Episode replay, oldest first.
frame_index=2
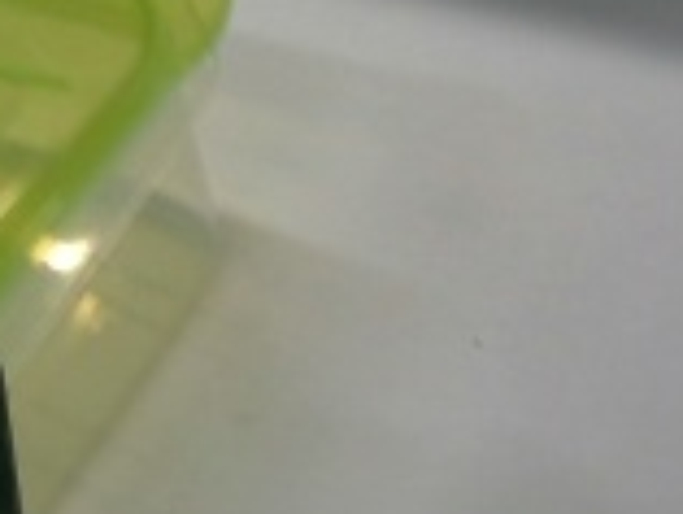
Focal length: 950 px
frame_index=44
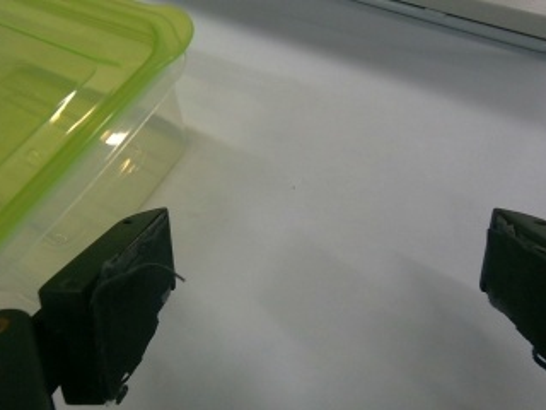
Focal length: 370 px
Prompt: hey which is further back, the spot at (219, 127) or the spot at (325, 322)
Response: The spot at (219, 127).

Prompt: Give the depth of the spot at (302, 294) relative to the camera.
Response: 12.4 cm.

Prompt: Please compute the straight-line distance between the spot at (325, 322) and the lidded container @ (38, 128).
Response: 15.8 cm.

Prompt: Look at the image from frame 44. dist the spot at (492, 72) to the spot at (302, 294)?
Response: 12.5 cm.

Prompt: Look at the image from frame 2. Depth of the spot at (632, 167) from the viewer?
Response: 16.3 cm.

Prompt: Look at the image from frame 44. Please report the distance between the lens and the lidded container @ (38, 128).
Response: 18.0 cm.

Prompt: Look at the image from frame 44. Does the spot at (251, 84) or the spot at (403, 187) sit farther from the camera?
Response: The spot at (251, 84).

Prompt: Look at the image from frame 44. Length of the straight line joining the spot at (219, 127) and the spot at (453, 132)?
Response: 9.8 cm.

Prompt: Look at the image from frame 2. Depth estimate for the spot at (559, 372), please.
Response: 14.5 cm.

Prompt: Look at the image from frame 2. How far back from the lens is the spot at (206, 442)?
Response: 15.5 cm.

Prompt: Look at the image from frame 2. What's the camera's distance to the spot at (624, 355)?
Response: 14.3 cm.

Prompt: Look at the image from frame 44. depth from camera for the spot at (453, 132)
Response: 14.4 cm.

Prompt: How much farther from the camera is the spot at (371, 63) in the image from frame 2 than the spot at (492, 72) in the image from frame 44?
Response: 4.1 cm.

